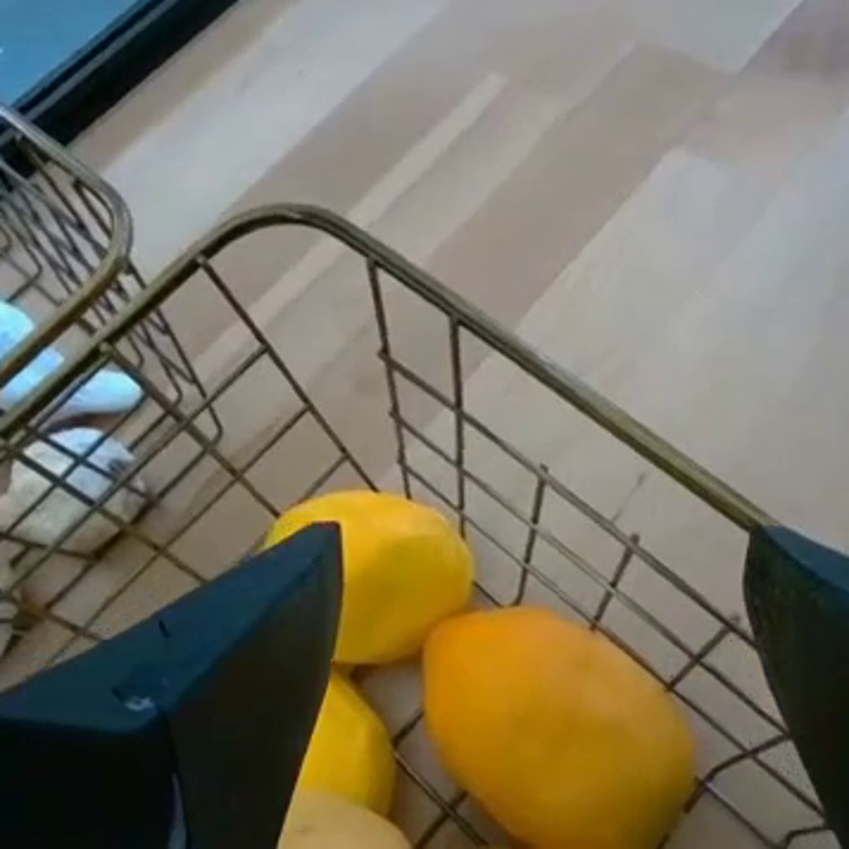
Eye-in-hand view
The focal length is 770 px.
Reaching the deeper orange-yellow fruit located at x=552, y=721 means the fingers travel 1.5 centimetres right, 7.9 centimetres down and 5.9 centimetres forward.
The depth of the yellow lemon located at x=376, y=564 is 21.1 centimetres.
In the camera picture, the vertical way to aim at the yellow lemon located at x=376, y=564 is down.
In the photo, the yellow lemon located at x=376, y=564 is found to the left of the gripper.
